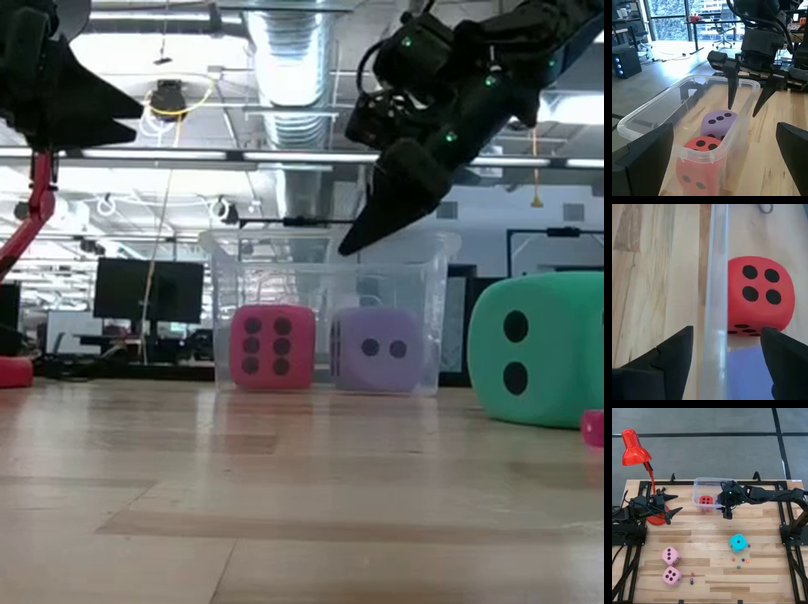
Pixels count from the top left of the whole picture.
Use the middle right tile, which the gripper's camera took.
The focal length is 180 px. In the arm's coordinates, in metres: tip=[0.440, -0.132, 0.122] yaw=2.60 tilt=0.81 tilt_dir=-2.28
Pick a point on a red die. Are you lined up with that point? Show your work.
Red die: pixel (759, 293)
Where the gripper would land if lowered straight down: (701, 359)
Gap right in the image ≈ 0.048 m
Gap up in the image ≈ 0.054 m
Image right, in the arm's axes = (cos(yaw), sin(yaw)) = (cos(2.60), sin(2.60)) = (-0.857, 0.516)
Image up, in the arm's axes = (-sin(yaw), cos(yaw)) = (-0.516, -0.857)
Move = gap right · image right + gap up · image up = 0.048 · (-0.857, 0.516) + 0.054 · (-0.516, -0.857) = (-0.069, -0.022) m
Goal = tip + move = (0.440, -0.132) + (-0.069, -0.022) = (0.371, -0.154) m
Length of the move = √((-0.069)² + (-0.022)²) = 0.072 m
Lined up (within 0.02 m)? 0.072 ≥ 0.02, so no
